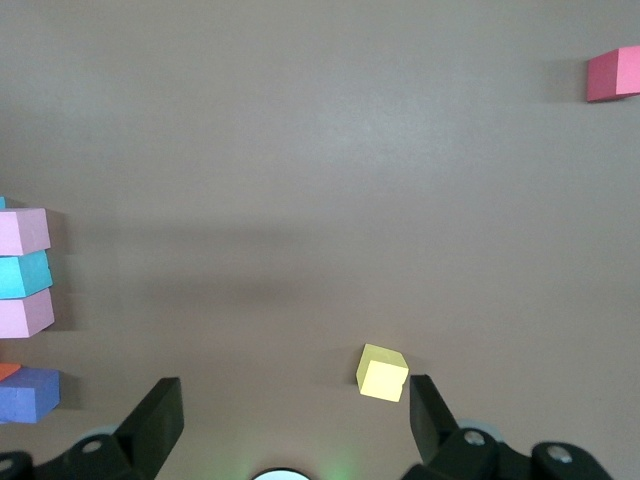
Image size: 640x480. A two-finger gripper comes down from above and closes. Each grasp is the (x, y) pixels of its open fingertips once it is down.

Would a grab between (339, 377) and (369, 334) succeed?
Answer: No

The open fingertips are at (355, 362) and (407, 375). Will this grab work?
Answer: Yes

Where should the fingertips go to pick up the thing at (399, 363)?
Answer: [[354, 377], [408, 363]]

